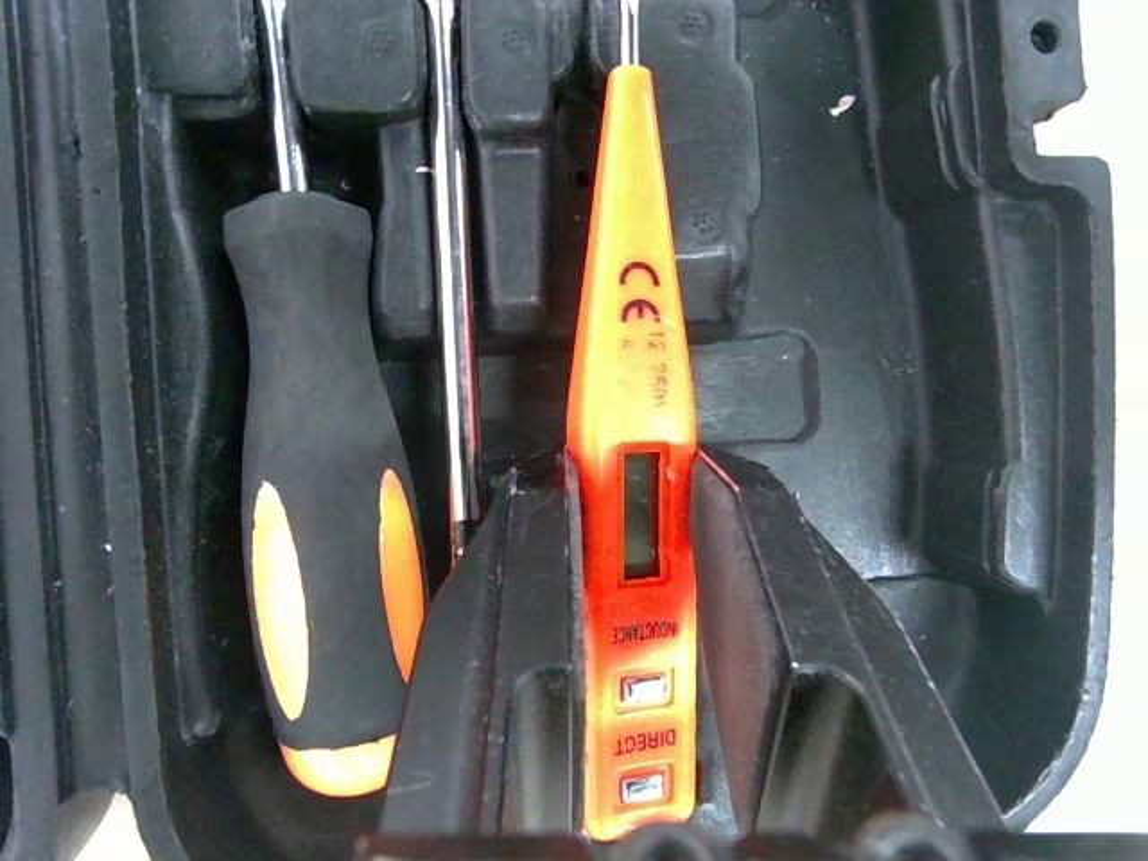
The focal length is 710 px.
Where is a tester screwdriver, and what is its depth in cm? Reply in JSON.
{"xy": [632, 393], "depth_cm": 9.2}
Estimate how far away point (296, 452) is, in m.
0.095
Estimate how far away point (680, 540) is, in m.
0.095
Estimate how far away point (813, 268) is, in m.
0.126
